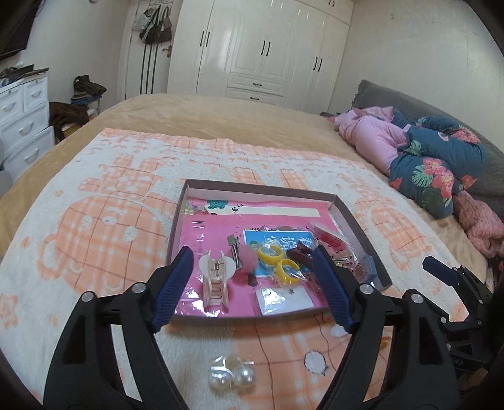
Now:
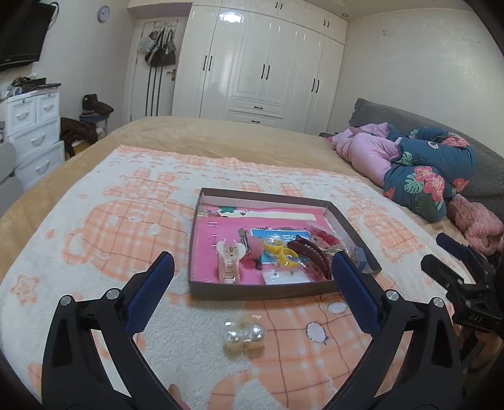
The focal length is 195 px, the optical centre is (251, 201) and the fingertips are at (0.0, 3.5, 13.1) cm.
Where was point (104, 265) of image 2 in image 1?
[76, 281]
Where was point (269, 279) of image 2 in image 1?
[263, 301]
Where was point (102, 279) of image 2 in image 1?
[75, 299]
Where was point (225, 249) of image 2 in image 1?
[209, 266]
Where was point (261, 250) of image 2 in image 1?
[255, 264]
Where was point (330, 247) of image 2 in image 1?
[336, 255]
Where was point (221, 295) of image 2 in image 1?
[206, 323]
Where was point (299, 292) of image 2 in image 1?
[298, 317]
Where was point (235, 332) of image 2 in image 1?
[221, 375]
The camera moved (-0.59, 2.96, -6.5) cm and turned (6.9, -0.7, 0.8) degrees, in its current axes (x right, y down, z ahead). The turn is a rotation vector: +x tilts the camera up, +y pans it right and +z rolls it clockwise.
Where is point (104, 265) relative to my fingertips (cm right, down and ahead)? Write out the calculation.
Match in image 1: (76, 281)
Lens distortion: too large to triangulate
Depth by eye ~ 20.8 cm
Right of the camera ~ -21.1 cm
Down from the camera ~ 9.2 cm
Offset = (right, down, depth) - fingertips = (-21.1, 9.2, 20.8) - (0.0, 3.5, 13.1) = (-21.1, 5.7, 7.7) cm
Would the fingertips close on that exact spot? no
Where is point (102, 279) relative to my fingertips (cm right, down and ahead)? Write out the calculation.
Match in image 1: (75, 299)
Lens distortion: too large to triangulate
Depth by eye ~ 18.6 cm
Right of the camera ~ -19.9 cm
Down from the camera ~ 10.5 cm
Offset = (right, down, depth) - fingertips = (-19.9, 10.5, 18.6) - (0.0, 3.5, 13.1) = (-19.9, 7.0, 5.5) cm
Would the fingertips close on that exact spot? no
